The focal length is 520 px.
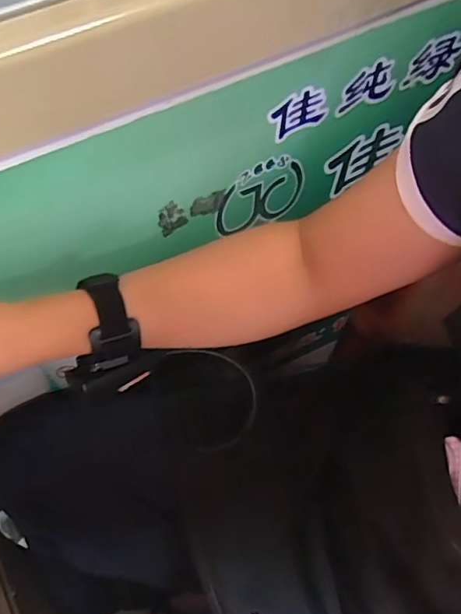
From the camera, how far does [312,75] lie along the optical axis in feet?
1.364

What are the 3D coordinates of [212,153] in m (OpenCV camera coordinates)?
(-0.019, -0.113, 0.416)

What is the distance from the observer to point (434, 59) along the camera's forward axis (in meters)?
0.482

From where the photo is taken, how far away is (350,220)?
36.2cm

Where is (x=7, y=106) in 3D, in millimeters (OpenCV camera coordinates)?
(-127, -109, 289)

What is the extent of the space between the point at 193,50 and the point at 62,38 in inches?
3.14

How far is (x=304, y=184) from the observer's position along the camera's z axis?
510mm

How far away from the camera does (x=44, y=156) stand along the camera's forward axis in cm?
33.2

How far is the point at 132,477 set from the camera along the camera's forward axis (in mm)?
464

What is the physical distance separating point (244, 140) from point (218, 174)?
3.3cm

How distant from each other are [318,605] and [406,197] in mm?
317

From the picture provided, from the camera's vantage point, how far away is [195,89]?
0.360m

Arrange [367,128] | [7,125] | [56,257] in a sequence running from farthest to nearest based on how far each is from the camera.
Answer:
[367,128] > [56,257] > [7,125]

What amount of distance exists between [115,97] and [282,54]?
0.125 m

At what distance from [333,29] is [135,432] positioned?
0.363m

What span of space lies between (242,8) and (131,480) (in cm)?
37.6

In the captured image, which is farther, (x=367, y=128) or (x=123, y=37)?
(x=367, y=128)

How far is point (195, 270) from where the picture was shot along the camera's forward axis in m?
0.371

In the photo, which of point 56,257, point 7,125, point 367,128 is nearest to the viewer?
point 7,125

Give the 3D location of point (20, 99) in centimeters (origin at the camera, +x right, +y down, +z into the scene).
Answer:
(-12.0, -11.3, 29.1)

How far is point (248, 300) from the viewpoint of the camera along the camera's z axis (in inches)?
15.13
